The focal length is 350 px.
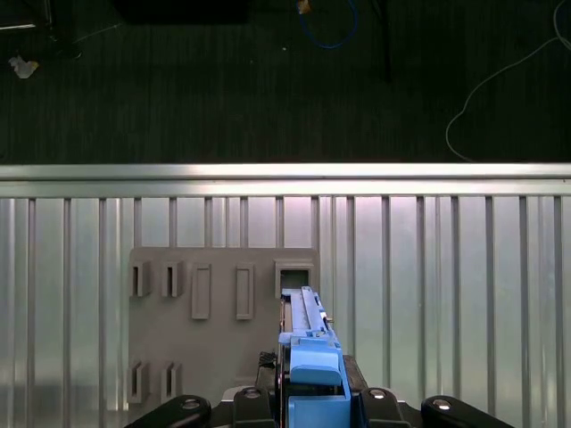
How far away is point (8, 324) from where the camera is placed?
389 mm

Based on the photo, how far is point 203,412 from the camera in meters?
0.095

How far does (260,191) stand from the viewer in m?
0.395

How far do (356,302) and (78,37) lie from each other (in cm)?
134.8

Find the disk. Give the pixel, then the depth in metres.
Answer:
(308, 342), 0.131 metres

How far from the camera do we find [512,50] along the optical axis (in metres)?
1.251

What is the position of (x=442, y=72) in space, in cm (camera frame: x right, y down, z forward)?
(55.7, -51.7, 123.9)

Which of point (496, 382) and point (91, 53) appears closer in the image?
point (496, 382)

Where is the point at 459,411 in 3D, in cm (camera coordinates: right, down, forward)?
(4.8, 5.4, 9.7)

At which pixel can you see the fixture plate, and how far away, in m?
[224, 358], 0.381 m

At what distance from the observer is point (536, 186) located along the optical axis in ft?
1.317

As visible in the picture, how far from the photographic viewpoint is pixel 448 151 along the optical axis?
123.3 cm

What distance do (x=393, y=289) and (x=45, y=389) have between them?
15.90 inches

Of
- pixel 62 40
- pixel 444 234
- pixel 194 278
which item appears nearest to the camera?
pixel 194 278

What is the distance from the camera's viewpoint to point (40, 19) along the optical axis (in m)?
1.132

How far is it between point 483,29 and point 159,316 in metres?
1.441

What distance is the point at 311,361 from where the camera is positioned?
0.378 ft

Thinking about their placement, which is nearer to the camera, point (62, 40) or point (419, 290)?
point (419, 290)

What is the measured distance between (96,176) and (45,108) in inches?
42.33
